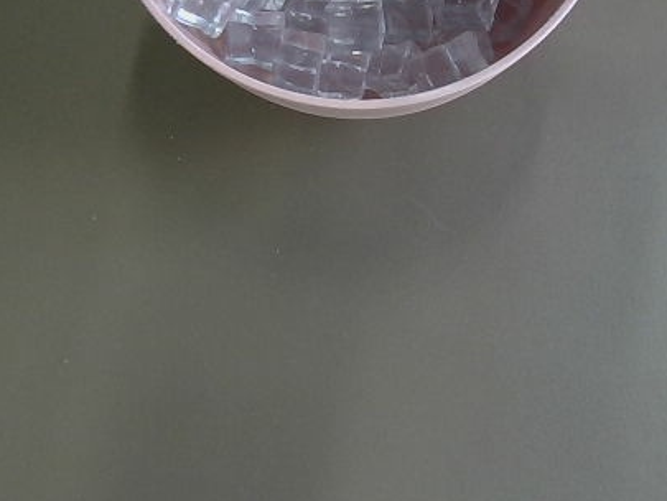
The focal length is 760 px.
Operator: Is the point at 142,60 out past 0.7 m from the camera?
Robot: No
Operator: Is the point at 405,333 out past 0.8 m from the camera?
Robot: No
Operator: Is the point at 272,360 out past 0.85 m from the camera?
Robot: No
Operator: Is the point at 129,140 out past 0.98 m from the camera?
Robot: No
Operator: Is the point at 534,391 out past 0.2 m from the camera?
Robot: Yes
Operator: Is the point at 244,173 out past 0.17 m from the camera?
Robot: Yes
